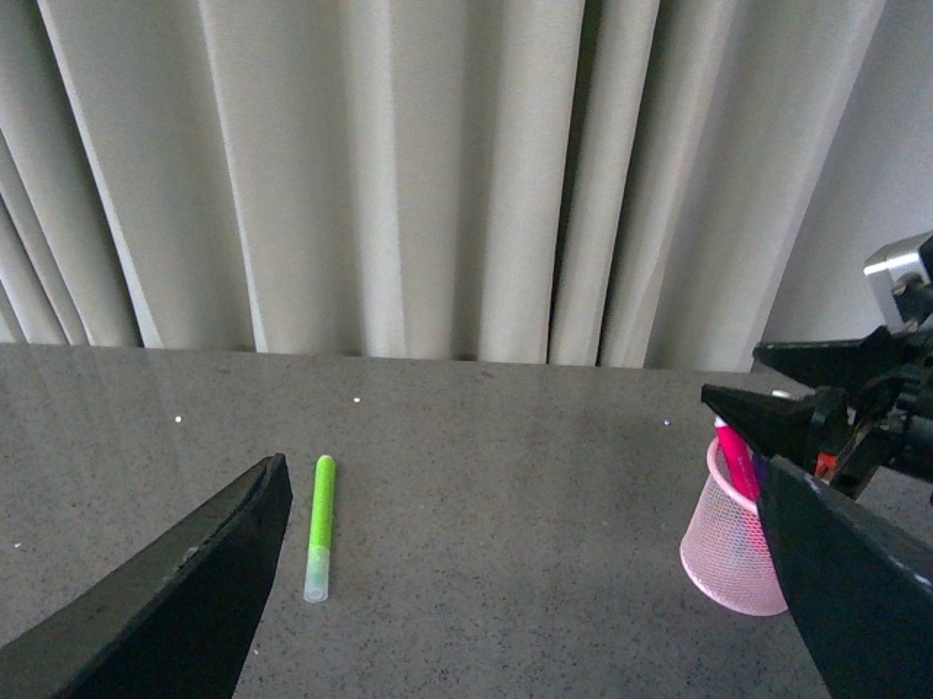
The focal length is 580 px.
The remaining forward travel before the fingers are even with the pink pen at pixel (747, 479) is 19 cm.
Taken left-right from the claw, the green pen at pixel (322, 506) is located 12 cm to the left.
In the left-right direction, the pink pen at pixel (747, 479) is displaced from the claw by 16 cm to the right.
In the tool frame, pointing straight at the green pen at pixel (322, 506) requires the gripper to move down.
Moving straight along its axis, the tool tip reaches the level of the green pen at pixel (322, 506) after 26 cm.
